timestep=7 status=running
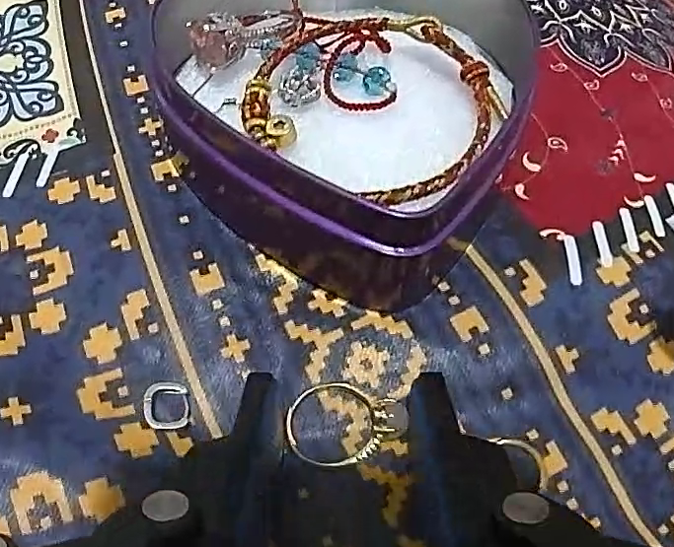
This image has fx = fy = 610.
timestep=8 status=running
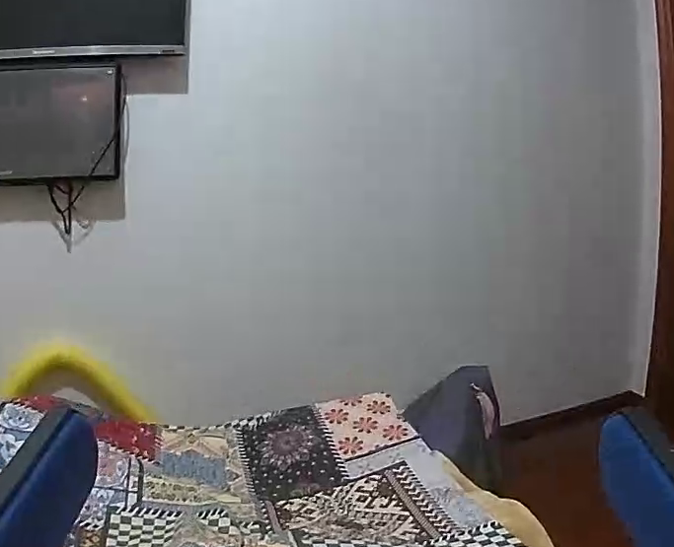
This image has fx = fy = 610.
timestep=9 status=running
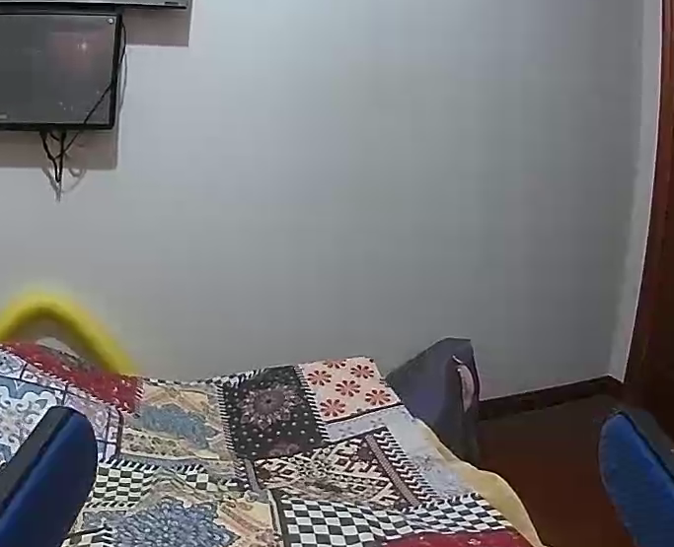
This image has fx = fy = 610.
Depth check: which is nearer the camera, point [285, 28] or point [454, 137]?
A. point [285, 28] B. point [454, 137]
A.
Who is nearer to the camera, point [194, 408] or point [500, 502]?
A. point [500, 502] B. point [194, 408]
A.
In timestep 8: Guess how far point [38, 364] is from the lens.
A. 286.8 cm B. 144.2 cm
B.
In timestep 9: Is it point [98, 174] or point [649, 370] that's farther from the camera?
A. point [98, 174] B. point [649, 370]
B.
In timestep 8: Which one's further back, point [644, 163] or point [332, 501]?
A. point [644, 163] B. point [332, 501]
A.
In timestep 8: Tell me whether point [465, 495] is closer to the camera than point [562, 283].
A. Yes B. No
A.
